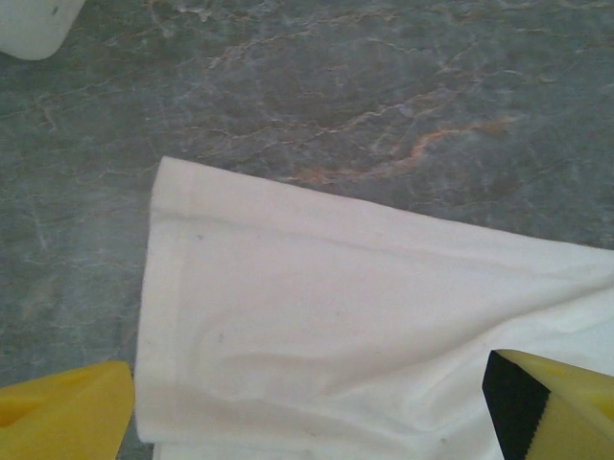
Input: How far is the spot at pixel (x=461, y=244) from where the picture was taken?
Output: About 24.7 centimetres
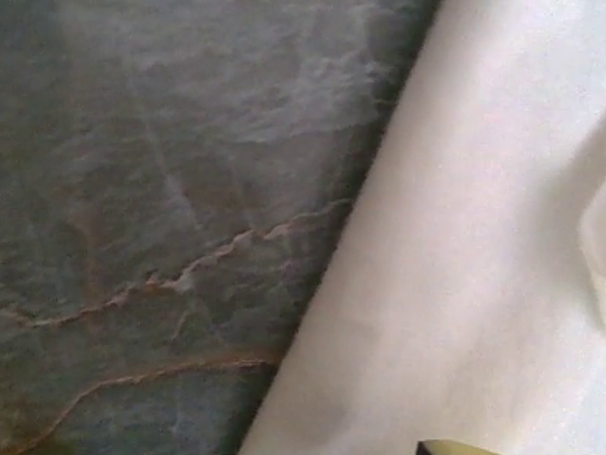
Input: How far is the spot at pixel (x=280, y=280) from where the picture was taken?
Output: About 9.2 centimetres
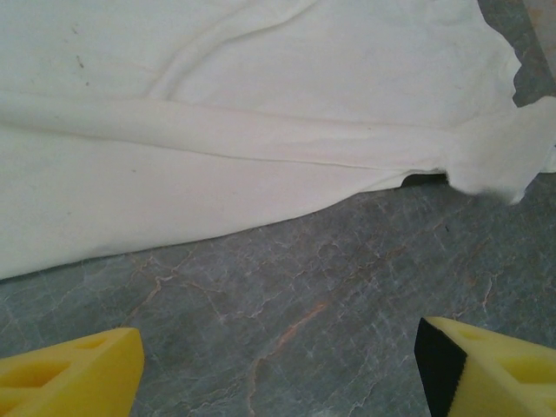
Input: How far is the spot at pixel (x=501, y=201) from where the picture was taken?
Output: About 41.8 centimetres
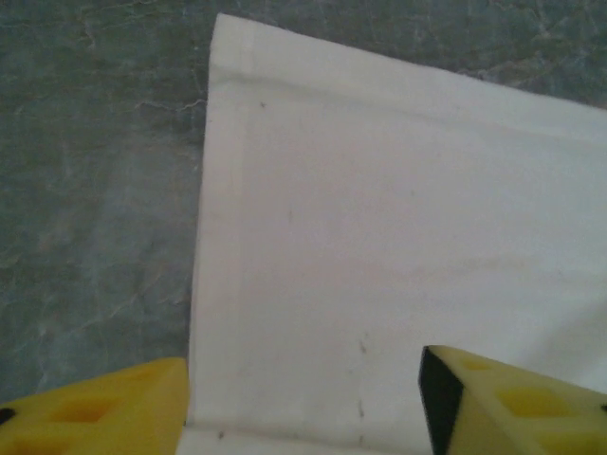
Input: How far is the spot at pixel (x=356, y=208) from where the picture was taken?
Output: About 19.7 centimetres
